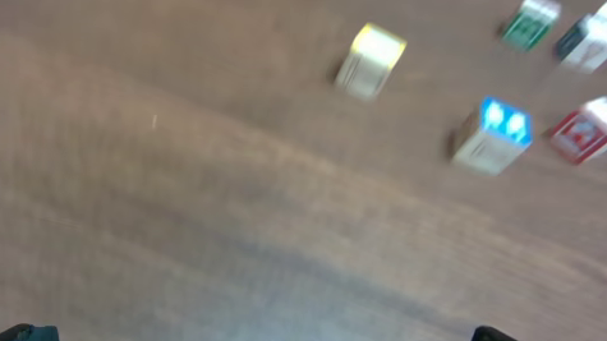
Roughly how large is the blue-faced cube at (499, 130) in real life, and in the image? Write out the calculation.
Actual span ≈ 4.4 cm
Edges: (471, 166), (517, 108)
Apparent span = sqrt((517 - 471)^2 + (166 - 108)^2) = 74 px
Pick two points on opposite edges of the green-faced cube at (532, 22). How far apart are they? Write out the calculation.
Actual span ≈ 3.0 cm
Edges: (518, 13), (547, 32)
Apparent span = sqrt((547 - 518)^2 + (32 - 13)^2) = 35 px
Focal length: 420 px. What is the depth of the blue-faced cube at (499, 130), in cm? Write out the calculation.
Distance = focal length * actual span / apparent span = 420 * 4.4 / 74 = 25.0 cm
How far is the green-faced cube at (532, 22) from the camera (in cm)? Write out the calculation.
Distance = focal length * actual span / apparent span = 420 * 3.0 / 35 = 36.0 cm
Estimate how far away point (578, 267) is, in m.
0.232
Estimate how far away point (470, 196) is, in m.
0.246
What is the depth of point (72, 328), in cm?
15.7
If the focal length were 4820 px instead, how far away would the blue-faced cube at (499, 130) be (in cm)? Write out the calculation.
Distance = focal length * actual span / apparent span = 4820 * 4.4 / 74 = 286.6 cm
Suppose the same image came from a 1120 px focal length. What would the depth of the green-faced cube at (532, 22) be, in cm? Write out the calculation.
Distance = focal length * actual span / apparent span = 1120 * 3.0 / 35 = 96.0 cm
